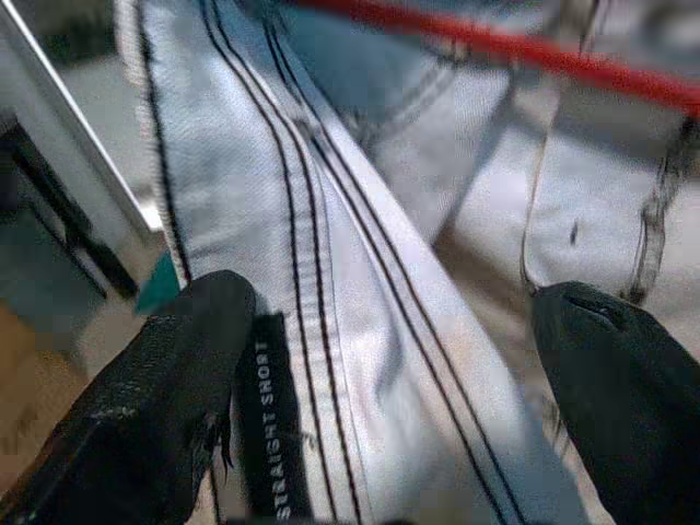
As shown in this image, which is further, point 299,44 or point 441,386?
point 299,44

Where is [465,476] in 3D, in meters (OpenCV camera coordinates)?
(0.024, 0.048, 0.100)

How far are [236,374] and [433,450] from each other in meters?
0.05

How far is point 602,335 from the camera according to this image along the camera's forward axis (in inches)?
3.22

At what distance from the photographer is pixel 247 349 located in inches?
4.06

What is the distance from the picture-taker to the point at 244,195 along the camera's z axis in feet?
0.35

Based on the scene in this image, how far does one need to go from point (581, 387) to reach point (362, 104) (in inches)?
4.19

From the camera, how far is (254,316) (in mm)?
104

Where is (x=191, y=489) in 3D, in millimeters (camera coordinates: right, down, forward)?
(-26, 36, 70)

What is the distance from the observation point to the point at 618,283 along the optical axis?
0.16m

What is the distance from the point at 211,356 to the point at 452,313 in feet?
0.20

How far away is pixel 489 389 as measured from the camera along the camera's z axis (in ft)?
0.34

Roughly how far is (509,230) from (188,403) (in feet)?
0.44

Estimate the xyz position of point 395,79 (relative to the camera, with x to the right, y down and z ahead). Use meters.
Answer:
(0.013, -0.061, 0.147)

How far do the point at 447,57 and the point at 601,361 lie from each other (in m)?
0.11

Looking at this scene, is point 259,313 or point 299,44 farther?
point 299,44

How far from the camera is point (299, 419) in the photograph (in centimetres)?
10.0

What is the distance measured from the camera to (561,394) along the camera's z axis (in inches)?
4.08

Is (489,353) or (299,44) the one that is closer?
(489,353)

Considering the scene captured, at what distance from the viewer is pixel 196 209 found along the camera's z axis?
106mm
